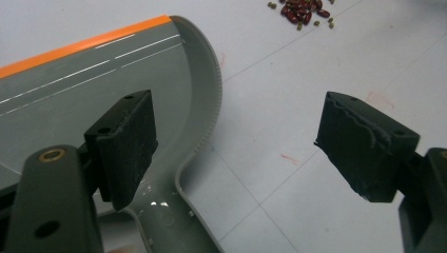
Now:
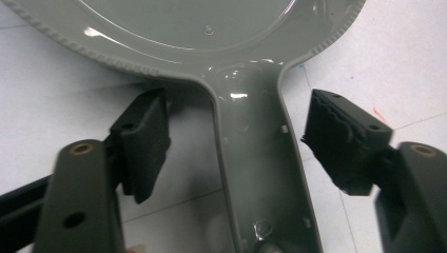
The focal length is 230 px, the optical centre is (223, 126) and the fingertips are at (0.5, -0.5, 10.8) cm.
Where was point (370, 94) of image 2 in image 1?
[274, 145]
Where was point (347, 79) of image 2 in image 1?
[251, 143]
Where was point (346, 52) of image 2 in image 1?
[241, 125]
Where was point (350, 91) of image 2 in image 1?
[258, 150]
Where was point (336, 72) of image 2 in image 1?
[240, 141]
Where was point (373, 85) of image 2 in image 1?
[273, 139]
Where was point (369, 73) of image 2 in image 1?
[266, 131]
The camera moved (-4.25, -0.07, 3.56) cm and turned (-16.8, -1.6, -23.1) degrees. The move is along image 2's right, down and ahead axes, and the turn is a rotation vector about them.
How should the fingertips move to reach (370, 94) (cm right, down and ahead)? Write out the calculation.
Same point in image 1: (274, 145)
Lens distortion: small
With the camera's turn undone = (274, 145) rotated by (16.8, 1.6, 23.1) degrees = (283, 99)
Parallax in x = 283 - 370 = -87 px
Pixels from centre = 283 - 223 = 60 px
Depth = (focal length · move right - pixels from centre · move ahead) / parallax = (230 · (-4.25) - 60 · 3.56) / (-87) = (-977.5 - 213.6) / (-87) = -1191.1 / (-87) = 13.7 cm
Right of the camera ≈ 8.9 cm
Down from the camera ≈ -2.0 cm
Offset = (right, down, depth) - fingertips = (8.9, -2.0, 13.7) - (0.5, -0.5, 10.8) = (8.4, -1.5, 2.9) cm
Would the fingertips close on that exact spot? no
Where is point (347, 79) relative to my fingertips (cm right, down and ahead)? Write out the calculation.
Same point in image 1: (251, 143)
Lens distortion: small
With the camera's turn undone = (251, 143) rotated by (16.8, 1.6, 23.1) degrees = (262, 88)
Parallax in x = 262 - 347 = -85 px
Pixels from centre = 262 - 223 = 39 px
Depth = (focal length · move right - pixels from centre · move ahead) / parallax = (230 · (-4.25) - 39 · 3.56) / (-85) = (-977.5 - 138.84) / (-85) = -1116.34 / (-85) = 13.1 cm
Right of the camera = (x - centre x) · depth / focal length = (347 - 223) · 13.1 / 230 = 7.1 cm
Down from the camera = (y - centre y) · depth / focal length = (79 - 126) · 13.1 / 230 = -2.7 cm
Offset = (right, down, depth) - fingertips = (7.1, -2.7, 13.1) - (0.5, -0.5, 10.8) = (6.6, -2.2, 2.3) cm
Would the fingertips close on that exact spot? no
